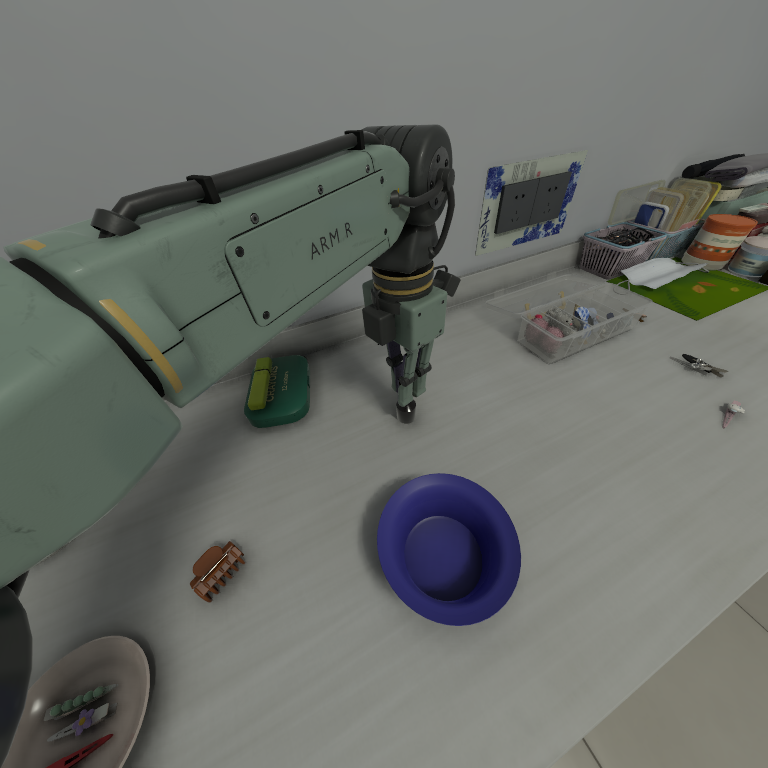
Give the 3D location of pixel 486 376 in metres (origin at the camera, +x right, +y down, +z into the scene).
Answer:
(0.180, -0.013, 0.530)

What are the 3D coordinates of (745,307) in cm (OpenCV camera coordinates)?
(74.5, -15.8, 62.2)

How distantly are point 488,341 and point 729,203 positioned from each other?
2.376 ft

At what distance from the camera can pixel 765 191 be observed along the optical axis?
2.497 ft

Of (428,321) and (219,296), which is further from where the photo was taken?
(428,321)

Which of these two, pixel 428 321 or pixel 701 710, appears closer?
pixel 428 321

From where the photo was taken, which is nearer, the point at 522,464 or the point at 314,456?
the point at 522,464

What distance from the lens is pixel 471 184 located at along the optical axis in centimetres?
55.0

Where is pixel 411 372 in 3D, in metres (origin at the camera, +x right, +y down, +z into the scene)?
(0.034, -0.014, 0.369)

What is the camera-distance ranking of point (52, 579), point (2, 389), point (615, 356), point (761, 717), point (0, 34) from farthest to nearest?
point (761, 717) > point (615, 356) > point (52, 579) > point (0, 34) > point (2, 389)

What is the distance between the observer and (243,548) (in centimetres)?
35.4

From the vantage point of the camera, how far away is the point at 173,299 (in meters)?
0.11

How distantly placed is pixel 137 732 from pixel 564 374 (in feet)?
2.13

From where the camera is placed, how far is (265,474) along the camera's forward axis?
0.42m

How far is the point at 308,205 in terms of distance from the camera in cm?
14.9

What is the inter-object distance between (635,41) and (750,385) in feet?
2.00

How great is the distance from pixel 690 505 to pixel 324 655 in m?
0.44

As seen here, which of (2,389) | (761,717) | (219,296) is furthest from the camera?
(761,717)

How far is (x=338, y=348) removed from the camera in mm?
616

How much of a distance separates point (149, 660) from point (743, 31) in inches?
54.26

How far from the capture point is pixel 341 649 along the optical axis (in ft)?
0.93

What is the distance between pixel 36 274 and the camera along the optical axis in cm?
9.1

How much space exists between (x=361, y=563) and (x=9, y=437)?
329 millimetres
